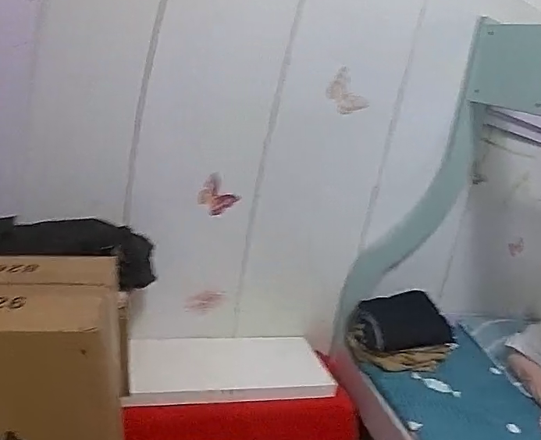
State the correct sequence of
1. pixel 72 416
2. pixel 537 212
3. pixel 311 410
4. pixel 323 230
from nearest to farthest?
pixel 72 416 → pixel 311 410 → pixel 323 230 → pixel 537 212

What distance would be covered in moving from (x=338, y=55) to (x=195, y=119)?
47.2 cm

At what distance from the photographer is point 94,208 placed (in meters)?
1.394

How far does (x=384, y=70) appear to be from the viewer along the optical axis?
1.493m

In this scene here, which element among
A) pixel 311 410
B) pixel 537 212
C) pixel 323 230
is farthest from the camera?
pixel 537 212

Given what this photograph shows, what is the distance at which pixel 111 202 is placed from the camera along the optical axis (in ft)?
4.613

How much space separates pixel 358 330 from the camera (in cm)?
157.3

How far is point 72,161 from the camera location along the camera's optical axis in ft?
4.385

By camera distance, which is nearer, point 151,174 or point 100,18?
point 100,18

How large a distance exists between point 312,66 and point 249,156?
0.339 m

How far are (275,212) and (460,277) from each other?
80.6 cm

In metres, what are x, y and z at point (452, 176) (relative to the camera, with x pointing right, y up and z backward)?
(0.630, 0.175, -1.629)

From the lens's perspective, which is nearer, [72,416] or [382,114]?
[72,416]

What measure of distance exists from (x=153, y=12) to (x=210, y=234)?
712 millimetres

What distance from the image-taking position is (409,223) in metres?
1.654

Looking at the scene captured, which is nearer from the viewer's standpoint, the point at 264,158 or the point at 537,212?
the point at 264,158

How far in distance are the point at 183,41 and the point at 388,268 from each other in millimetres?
1032

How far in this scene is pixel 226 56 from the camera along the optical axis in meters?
1.374

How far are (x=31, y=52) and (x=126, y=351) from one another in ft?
2.913

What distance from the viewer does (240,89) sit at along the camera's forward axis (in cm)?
141.3

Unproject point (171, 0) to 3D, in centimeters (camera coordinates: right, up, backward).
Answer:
(-29.7, 64.8, -128.3)

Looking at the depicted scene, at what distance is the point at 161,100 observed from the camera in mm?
1364

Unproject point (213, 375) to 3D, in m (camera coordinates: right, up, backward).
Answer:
(-0.178, -0.458, -1.393)
